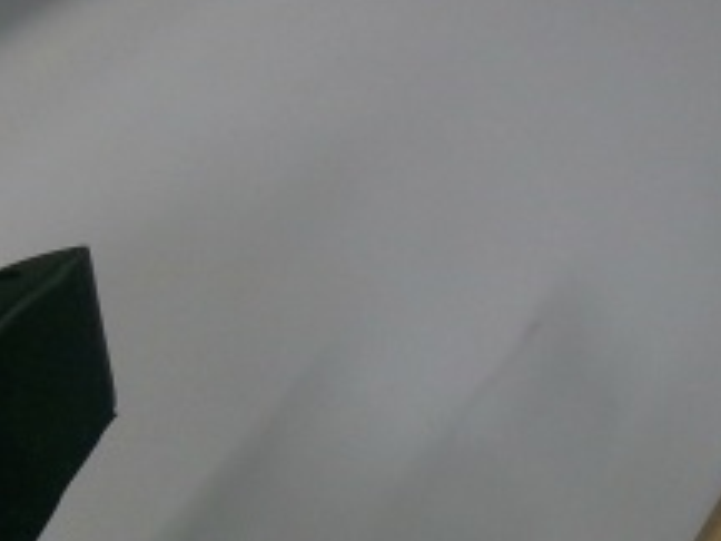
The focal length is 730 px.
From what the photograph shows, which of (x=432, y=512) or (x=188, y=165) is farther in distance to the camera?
(x=188, y=165)

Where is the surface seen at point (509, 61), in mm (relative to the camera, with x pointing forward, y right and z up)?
(185, 38, 53)

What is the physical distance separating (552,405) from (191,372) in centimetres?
6.9

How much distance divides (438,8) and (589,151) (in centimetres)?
6.0

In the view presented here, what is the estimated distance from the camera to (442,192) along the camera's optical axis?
162 mm

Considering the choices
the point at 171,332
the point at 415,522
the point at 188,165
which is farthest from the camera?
the point at 188,165

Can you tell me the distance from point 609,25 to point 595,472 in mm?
122

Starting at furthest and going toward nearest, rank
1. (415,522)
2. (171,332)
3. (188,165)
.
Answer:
1. (188,165)
2. (171,332)
3. (415,522)

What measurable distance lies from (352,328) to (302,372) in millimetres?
13

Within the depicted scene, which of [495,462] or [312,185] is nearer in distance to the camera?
[495,462]

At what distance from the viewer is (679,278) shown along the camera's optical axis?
15.0 cm

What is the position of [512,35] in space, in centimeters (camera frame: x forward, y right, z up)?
(19.0, 4.0, 6.1)

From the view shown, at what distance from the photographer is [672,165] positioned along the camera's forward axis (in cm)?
16.7

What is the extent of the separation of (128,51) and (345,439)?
11.7 centimetres

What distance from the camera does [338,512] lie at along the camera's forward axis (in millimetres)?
125

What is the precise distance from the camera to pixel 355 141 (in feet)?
0.560

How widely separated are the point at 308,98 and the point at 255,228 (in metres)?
0.040

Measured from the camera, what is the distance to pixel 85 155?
0.169m

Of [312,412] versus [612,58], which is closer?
[312,412]

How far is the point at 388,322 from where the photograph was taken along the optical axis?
0.475 feet

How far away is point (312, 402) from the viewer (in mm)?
136

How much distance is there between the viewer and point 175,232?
15.7cm

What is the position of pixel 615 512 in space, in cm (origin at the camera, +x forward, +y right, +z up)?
(12.4, 4.5, -4.3)
